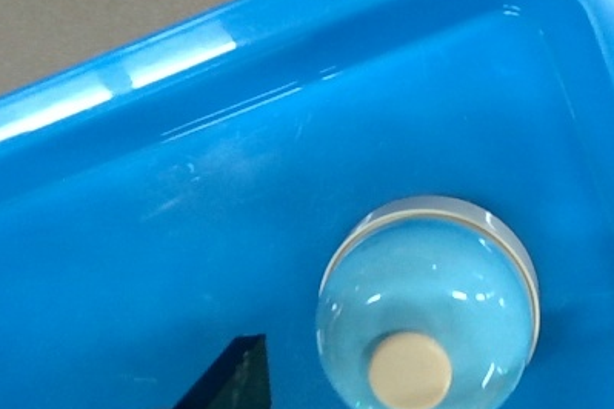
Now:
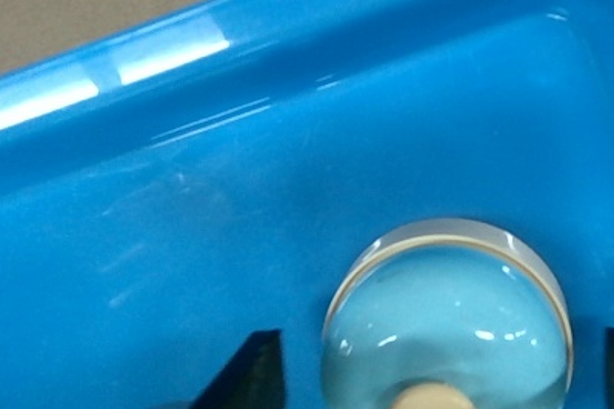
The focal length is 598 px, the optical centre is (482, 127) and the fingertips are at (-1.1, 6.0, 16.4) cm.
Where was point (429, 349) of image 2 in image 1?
[408, 305]
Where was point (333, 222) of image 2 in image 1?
[326, 202]
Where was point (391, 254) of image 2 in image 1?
[377, 226]
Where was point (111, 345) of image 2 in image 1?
[131, 323]
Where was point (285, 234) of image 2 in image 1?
[285, 214]
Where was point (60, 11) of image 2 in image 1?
[81, 25]
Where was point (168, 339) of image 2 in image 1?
[182, 316]
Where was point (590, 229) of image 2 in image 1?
[553, 208]
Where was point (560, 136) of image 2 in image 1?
[524, 122]
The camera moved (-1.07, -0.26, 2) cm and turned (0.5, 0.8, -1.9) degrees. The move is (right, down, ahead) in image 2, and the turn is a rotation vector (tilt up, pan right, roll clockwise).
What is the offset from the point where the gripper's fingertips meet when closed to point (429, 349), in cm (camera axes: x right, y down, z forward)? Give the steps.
Same point in image 1: (408, 305)
Lens distortion: small
With the camera's turn undone = (408, 305) rotated by (-0.5, -0.8, 1.9) degrees = (393, 308)
Shift in y = 308 − 349 = -41 px
Pixels from centre = 308 − 127 = 181 px
Depth = (focal length × move down − pixels from centre × move ahead) / shift = (598 × (-0.26) − 181 × 2) / (-41) = (-155.48 − 362) / (-41) = -517.48 / (-41) = 12.6 cm
Right of the camera = (x − centre x) × depth / focal length = (429 − 482) × 12.6 / 598 = -1.1 cm
Down from the camera = (y − centre y) × depth / focal length = (349 − 127) × 12.6 / 598 = 4.7 cm
From the fingertips = (right, down, depth) − fingertips = (-1.1, 4.7, 12.6) − (-1.1, 6.0, 16.4) = (0.0, -1.3, -3.8) cm
Between the fingers? maybe
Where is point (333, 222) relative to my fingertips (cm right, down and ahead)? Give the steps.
Same point in image 1: (326, 202)
Lens distortion: small
With the camera's turn undone = (326, 202) rotated by (-0.5, -0.8, 1.9) degrees = (314, 202)
Shift in y = 202 − 222 = -20 px
Pixels from centre = 202 − 127 = 75 px
Depth = (focal length × move down − pixels from centre × move ahead) / shift = (598 × (-0.26) − 75 × 2) / (-20) = (-155.48 − 150) / (-20) = -305.48 / (-20) = 15.3 cm
Right of the camera = (x − centre x) × depth / focal length = (333 − 482) × 15.3 / 598 = -3.8 cm
Down from the camera = (y − centre y) × depth / focal length = (222 − 127) × 15.3 / 598 = 2.4 cm
From the fingertips = (right, down, depth) − fingertips = (-3.8, 2.4, 15.3) − (-1.1, 6.0, 16.4) = (-2.7, -3.6, -1.1) cm
Between the fingers? no
